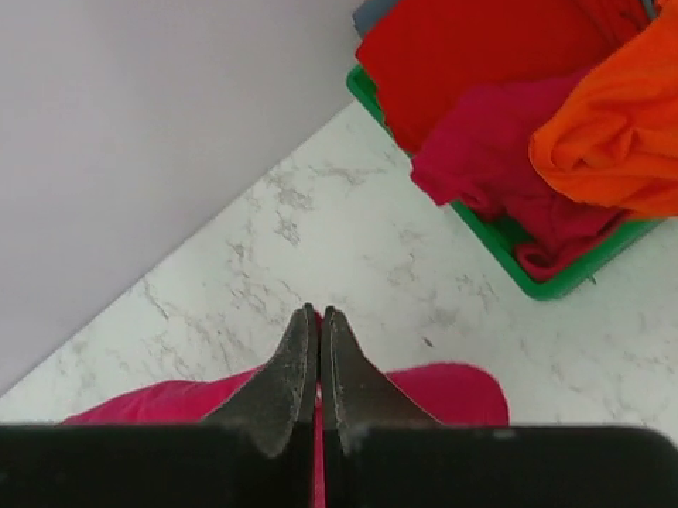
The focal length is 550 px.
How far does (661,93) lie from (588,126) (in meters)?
0.053

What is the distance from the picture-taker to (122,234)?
0.756m

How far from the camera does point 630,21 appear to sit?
17.47 inches

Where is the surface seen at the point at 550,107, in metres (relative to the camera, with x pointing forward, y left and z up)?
(0.431, -0.165, 0.114)

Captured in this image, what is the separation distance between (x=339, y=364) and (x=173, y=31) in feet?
1.834

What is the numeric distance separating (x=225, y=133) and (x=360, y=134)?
0.562 feet

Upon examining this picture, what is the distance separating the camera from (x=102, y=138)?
634mm

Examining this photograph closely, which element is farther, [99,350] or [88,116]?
[99,350]

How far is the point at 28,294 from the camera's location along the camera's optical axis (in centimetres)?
77.6

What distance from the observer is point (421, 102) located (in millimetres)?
533

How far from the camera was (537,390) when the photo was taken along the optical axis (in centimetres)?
48.0

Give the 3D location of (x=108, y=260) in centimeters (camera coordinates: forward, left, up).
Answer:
(78.4, 33.2, -0.9)

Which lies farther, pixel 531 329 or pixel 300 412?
pixel 531 329

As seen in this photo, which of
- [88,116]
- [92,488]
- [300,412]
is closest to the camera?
[92,488]

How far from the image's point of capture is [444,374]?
21.4cm

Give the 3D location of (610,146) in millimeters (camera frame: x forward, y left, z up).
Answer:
(391, -192, 76)

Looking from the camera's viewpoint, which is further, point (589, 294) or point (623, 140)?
point (589, 294)

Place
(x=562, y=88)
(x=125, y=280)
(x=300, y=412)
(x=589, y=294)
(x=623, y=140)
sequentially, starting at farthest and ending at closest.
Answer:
(x=125, y=280) → (x=589, y=294) → (x=562, y=88) → (x=623, y=140) → (x=300, y=412)

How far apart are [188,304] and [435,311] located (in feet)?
1.197

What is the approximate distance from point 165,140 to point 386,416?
2.123 ft

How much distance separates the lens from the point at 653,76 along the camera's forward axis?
1.277 feet

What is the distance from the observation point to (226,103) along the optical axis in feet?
2.167

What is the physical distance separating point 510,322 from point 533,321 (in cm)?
2.0
